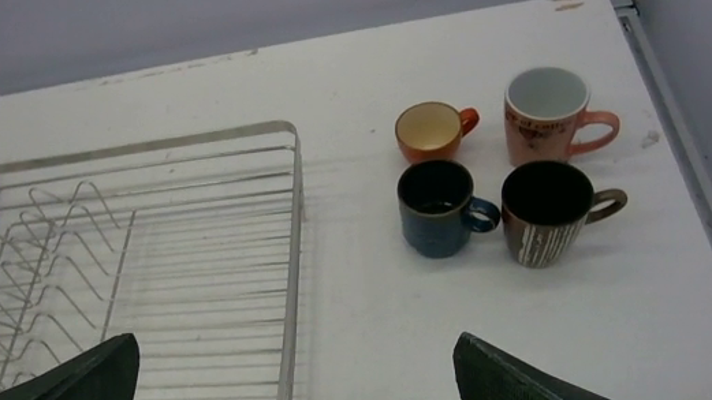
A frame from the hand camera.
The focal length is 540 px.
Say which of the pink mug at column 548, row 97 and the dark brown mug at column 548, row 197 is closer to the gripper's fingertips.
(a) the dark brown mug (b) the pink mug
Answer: a
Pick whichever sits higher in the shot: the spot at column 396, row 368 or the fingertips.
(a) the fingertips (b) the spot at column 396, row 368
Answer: a
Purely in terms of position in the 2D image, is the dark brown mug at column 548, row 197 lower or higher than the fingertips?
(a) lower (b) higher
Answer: b
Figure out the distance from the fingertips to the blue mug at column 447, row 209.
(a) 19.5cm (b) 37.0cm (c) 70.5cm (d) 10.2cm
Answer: b
